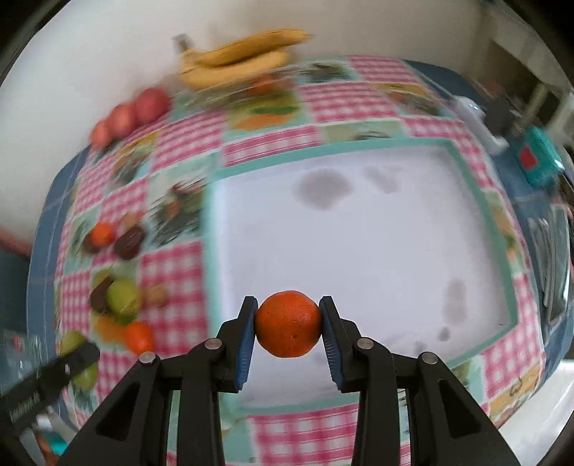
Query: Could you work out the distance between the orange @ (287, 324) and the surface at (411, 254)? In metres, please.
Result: 0.152 metres
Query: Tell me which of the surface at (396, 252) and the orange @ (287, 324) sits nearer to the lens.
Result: the orange @ (287, 324)
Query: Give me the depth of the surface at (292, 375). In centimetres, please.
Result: 16.8 centimetres
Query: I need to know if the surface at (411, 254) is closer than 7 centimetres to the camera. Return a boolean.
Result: false
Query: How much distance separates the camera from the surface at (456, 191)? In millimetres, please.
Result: 200 millimetres
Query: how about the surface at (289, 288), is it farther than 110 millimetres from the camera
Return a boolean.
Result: true
